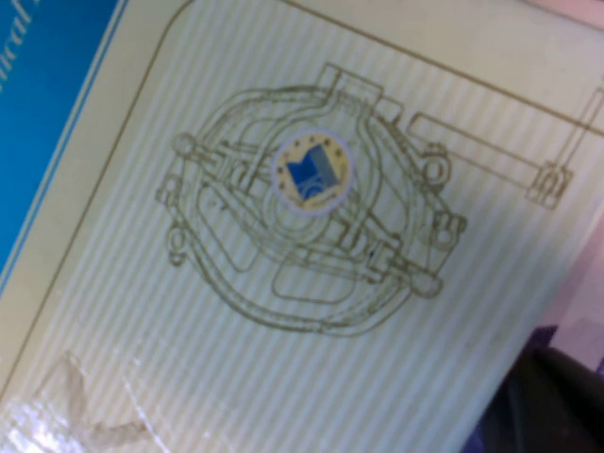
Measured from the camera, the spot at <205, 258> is 5.8 inches away.
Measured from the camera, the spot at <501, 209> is 5.0 inches away.
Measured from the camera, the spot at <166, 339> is 6.0 inches away.
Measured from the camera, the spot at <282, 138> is 5.6 inches away.
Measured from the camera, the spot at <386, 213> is 5.3 inches away.
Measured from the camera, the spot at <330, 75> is 5.6 inches away.
